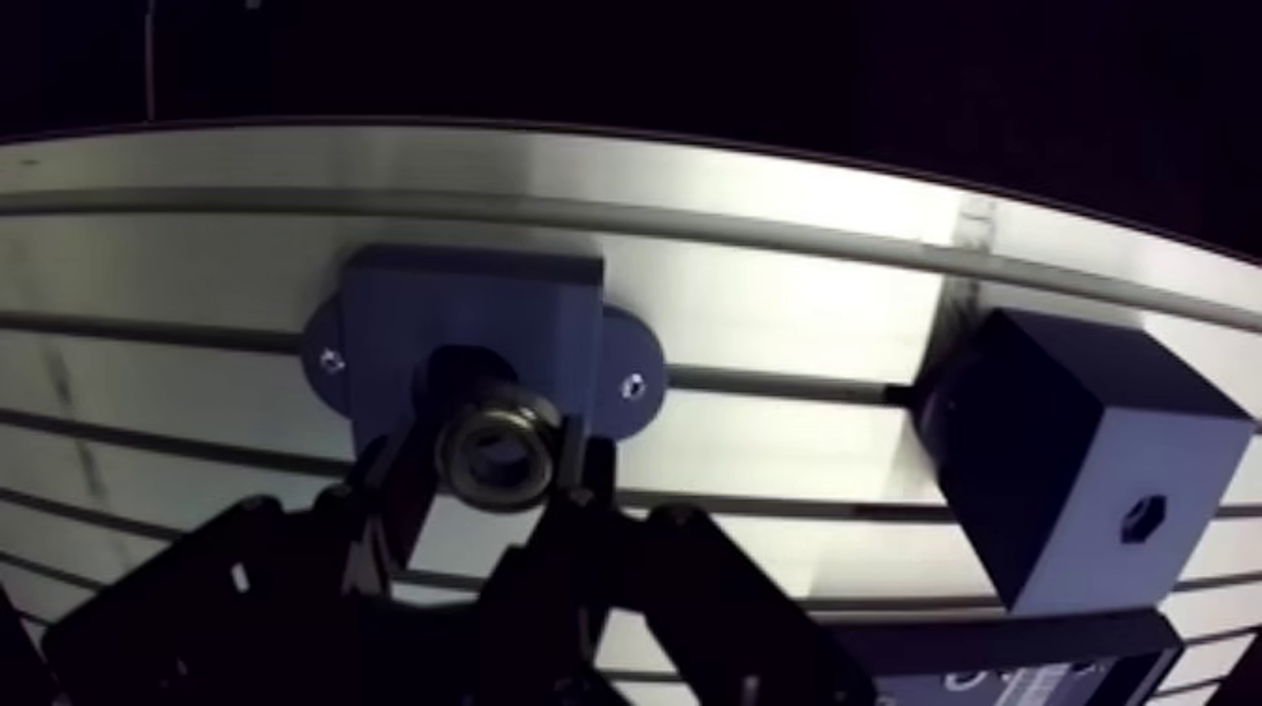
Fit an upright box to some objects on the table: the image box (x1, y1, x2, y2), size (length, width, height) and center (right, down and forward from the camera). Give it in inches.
- black electronic device: [918, 310, 1254, 616]; [3.7, 3.0, 2.8]; [5.7, 1.3, 8.1] in

